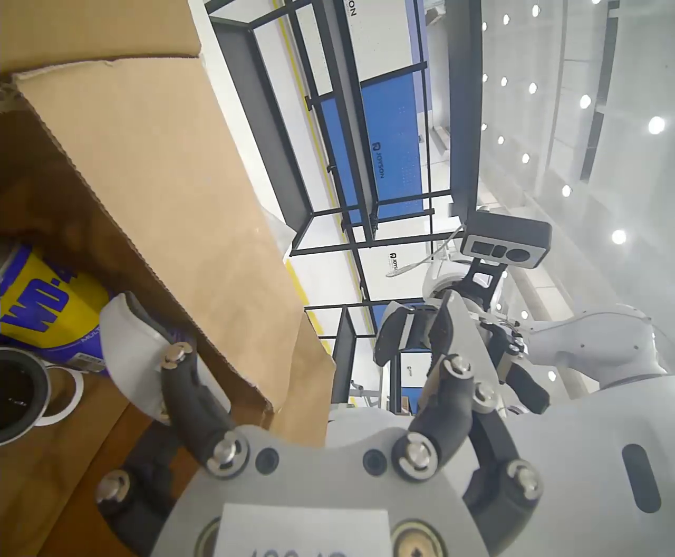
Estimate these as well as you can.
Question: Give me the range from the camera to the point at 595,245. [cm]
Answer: Approximately 378.4 centimetres

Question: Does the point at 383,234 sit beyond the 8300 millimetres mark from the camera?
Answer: No

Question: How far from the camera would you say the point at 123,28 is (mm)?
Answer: Approximately 97 millimetres

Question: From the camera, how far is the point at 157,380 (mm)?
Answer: Approximately 78 millimetres

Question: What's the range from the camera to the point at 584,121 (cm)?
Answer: Approximately 340.6 centimetres

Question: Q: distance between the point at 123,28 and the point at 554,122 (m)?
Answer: Approximately 6.031 metres

